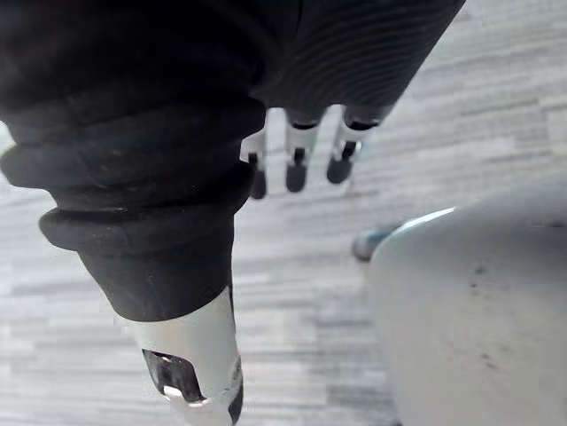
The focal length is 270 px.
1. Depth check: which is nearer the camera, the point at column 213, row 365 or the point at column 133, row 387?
point at column 213, row 365
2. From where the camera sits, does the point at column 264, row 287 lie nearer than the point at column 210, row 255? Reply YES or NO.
NO
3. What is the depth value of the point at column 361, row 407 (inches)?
18.8
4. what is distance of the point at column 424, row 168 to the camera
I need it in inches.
20.0
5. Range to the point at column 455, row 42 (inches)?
20.7
